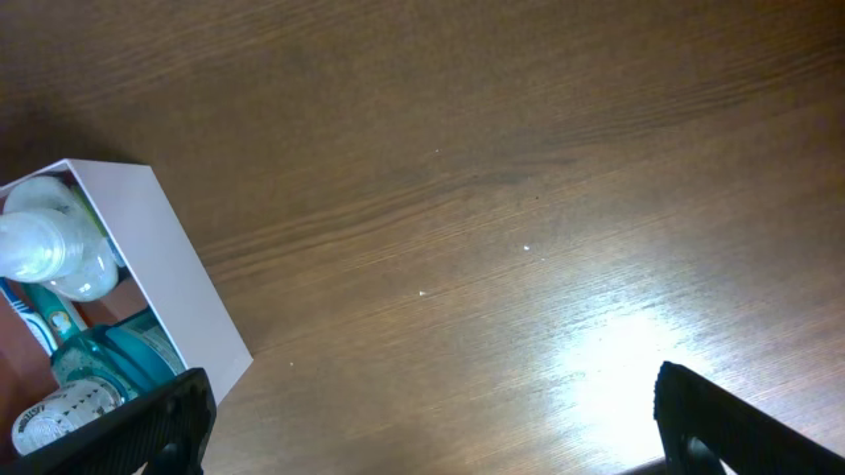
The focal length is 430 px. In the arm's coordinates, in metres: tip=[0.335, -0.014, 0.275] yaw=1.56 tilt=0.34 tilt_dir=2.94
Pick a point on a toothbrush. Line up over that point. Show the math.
Toothbrush: pixel (40, 329)
Spot straight below the gripper: (398, 243)
Error right in the image ≈ -0.291 m
Error up in the image ≈ -0.068 m
Image right, in the arm's axes = (cos(yaw), sin(yaw)) = (cos(1.56), sin(1.56)) = (0.011, 1.000)
Image up, in the arm's axes = (-sin(yaw), cos(yaw)) = (-1.000, 0.011)
Move = error right × image right + error up × image up = -0.291 × (0.011, 1.000) + (-0.068) × (-1.000, 0.011) = (0.065, -0.292) m
New position = tip + move = (0.335, -0.014) + (0.065, -0.292) = (0.400, -0.306) m
Distance to move = √(0.065² + (-0.292)²) = 0.299 m
Lined up before moving (within 0.02 m)? 0.299 ≥ 0.02, so no
